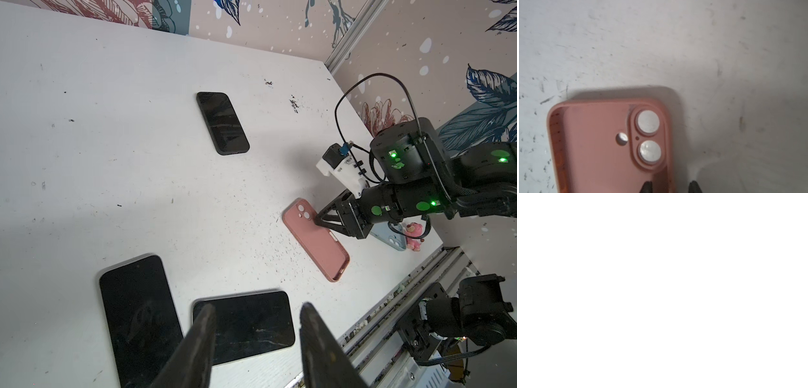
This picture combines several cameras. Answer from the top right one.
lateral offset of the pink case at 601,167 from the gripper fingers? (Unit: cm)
4 centimeters to the left
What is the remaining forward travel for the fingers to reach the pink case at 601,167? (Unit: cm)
about 1 centimeter
